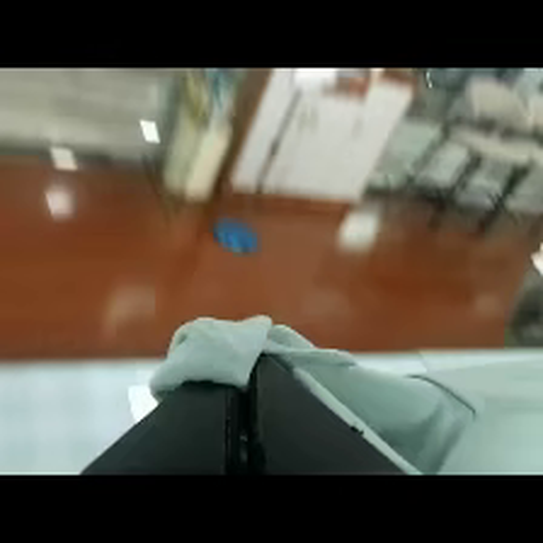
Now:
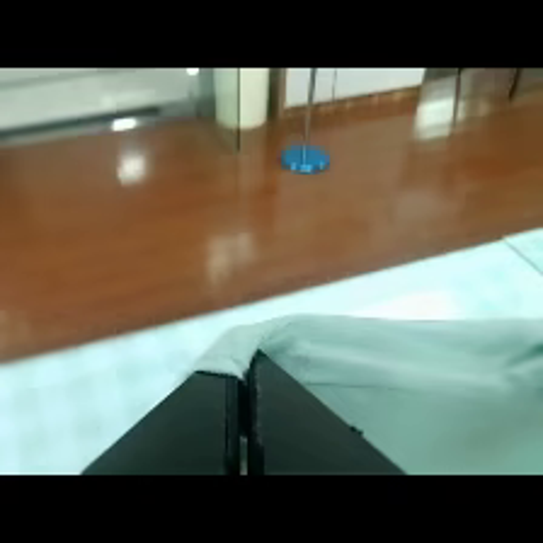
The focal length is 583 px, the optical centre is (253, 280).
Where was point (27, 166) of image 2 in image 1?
out of view
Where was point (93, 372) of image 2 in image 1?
out of view
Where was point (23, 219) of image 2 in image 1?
out of view
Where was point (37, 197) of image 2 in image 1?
out of view
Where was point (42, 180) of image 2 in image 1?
out of view
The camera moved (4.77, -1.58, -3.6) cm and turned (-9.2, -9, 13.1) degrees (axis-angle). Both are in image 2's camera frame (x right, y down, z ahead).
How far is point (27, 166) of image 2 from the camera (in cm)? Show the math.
In image 1: out of view, so can't triangulate
Depth by eye ≈ 128.9 cm
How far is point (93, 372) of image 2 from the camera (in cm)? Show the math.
In image 1: out of view, so can't triangulate
Depth by eye ≈ 87.7 cm
